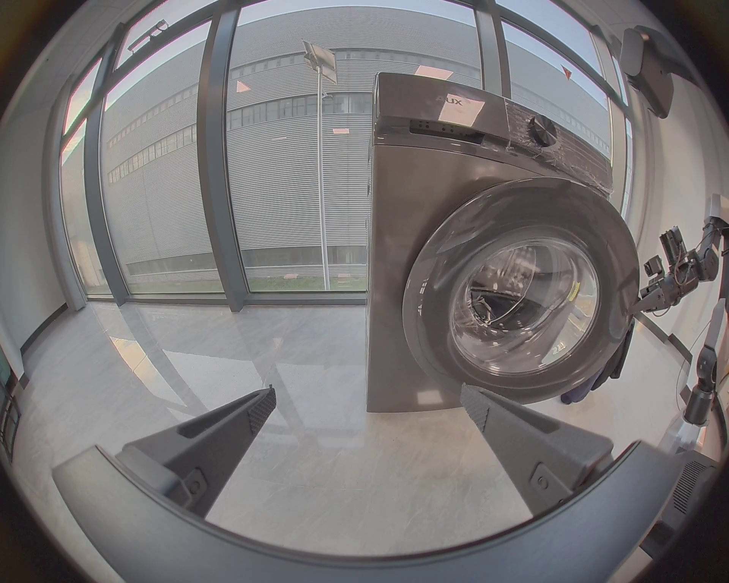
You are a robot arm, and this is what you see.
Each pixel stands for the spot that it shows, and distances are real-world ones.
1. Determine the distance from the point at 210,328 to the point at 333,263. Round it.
32in
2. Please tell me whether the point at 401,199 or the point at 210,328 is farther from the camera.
The point at 210,328
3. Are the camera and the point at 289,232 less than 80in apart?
Yes
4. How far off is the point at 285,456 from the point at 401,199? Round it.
28in
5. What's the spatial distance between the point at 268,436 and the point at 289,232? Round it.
38in
